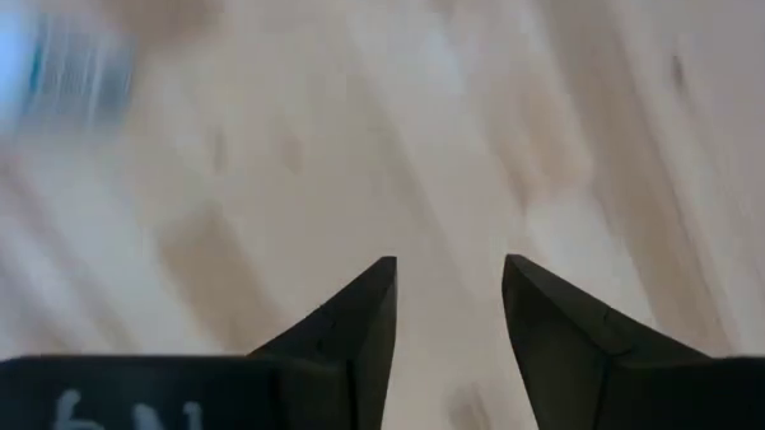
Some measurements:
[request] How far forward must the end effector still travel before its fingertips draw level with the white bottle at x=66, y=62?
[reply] 10.0 cm.
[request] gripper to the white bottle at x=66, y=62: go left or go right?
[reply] Left.
